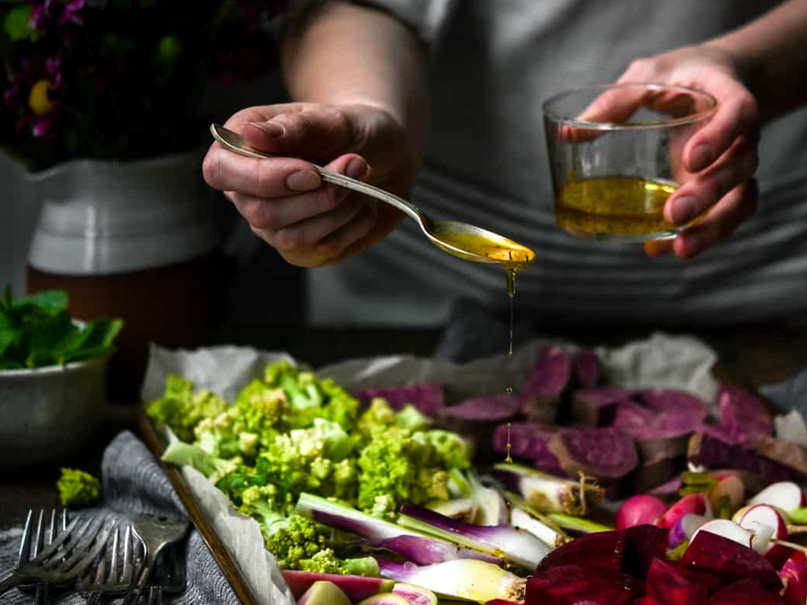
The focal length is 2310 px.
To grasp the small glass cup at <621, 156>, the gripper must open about 0.09 metres.
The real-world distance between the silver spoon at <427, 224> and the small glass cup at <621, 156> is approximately 0.12 metres.
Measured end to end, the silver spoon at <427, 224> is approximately 0.18 metres.
